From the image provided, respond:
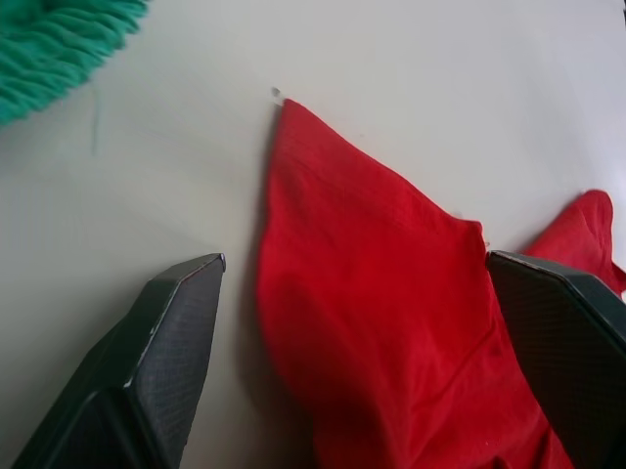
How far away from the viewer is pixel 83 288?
8.4 centimetres

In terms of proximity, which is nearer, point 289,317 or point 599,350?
point 599,350

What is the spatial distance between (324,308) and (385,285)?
0.025 m

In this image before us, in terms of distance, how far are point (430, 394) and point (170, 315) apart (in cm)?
8.7

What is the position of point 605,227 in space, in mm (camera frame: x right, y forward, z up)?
(177, 230, 4)

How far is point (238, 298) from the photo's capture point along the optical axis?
10.3 centimetres

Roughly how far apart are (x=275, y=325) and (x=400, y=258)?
4.9cm

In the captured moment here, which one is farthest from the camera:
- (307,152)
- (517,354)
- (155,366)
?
(307,152)

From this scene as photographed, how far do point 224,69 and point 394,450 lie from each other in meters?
0.108

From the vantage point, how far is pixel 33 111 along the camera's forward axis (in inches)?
2.99

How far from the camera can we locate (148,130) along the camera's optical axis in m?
0.093

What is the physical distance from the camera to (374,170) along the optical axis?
129 mm

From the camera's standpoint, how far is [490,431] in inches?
5.12

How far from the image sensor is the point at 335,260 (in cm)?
11.2

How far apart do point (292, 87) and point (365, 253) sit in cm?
5.5

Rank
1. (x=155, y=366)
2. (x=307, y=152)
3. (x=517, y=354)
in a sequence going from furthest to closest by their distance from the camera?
(x=307, y=152)
(x=517, y=354)
(x=155, y=366)

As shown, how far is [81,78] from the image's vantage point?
0.076 metres

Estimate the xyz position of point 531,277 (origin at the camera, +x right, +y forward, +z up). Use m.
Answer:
(0.046, 0.080, -0.009)

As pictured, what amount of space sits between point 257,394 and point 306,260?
1.45 inches

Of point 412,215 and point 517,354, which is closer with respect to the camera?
point 517,354

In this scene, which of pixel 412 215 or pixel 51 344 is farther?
pixel 412 215

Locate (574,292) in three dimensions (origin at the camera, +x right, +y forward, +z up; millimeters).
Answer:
(46, 68, -11)

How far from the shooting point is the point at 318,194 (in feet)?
0.374
